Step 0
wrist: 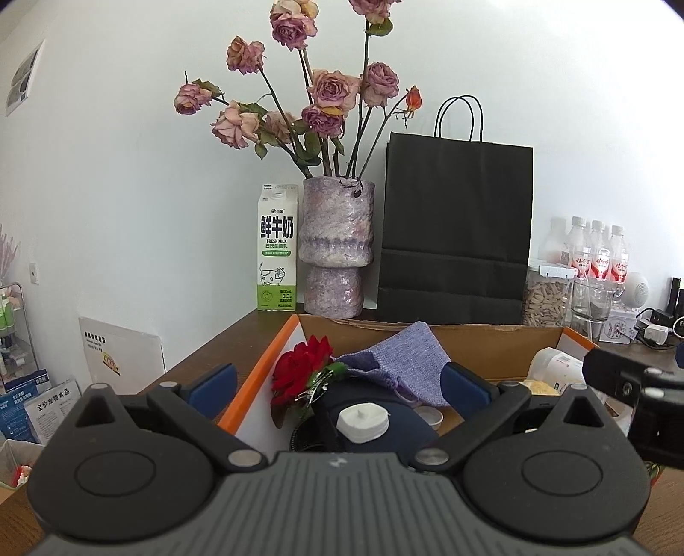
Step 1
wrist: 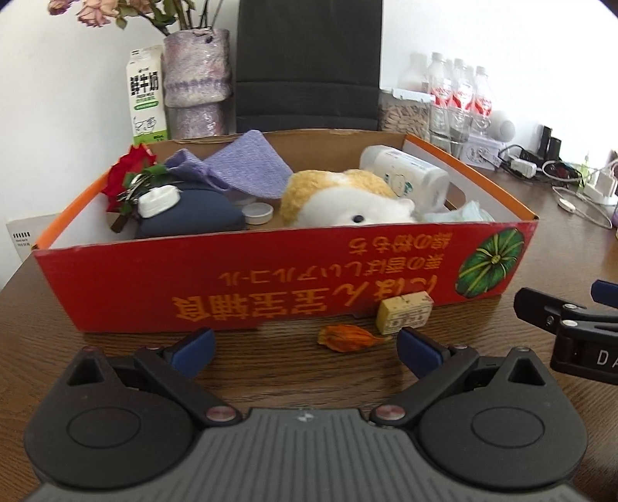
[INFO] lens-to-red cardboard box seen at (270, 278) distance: 5.6 inches
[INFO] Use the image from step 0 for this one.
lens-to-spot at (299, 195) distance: 22.4 inches
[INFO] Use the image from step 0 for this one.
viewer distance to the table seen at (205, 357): 14.9 inches
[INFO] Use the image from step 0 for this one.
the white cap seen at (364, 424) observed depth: 6.4 inches
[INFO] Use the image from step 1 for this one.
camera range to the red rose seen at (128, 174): 7.0 inches
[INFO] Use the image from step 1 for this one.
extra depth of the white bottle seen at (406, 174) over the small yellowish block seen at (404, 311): 3.2 inches
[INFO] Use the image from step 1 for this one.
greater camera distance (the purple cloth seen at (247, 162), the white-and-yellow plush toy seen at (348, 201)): The purple cloth
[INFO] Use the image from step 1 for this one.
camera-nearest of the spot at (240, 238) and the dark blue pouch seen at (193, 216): The spot at (240, 238)
